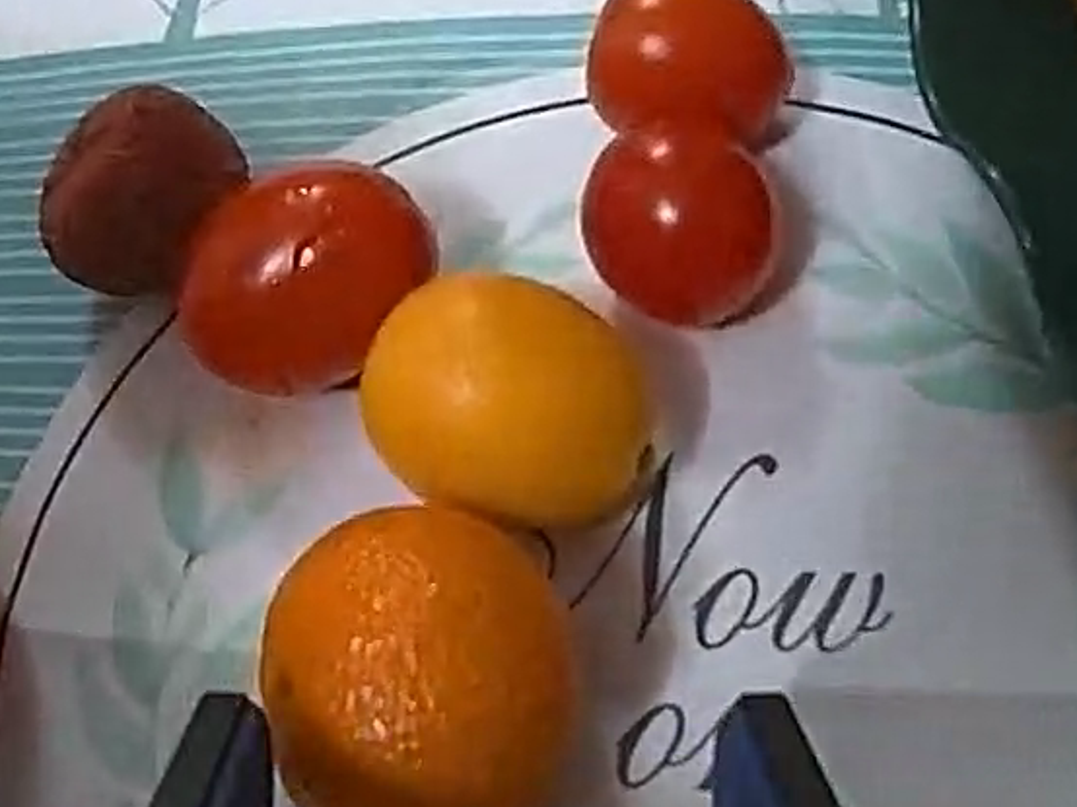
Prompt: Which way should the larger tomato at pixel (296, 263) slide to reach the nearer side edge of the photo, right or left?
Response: left

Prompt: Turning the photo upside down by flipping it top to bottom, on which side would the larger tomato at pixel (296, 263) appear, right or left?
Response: left

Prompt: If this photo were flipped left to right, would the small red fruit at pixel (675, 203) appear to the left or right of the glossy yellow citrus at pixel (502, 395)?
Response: left

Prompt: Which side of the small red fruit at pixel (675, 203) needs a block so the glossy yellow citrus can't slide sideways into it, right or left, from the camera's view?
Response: left

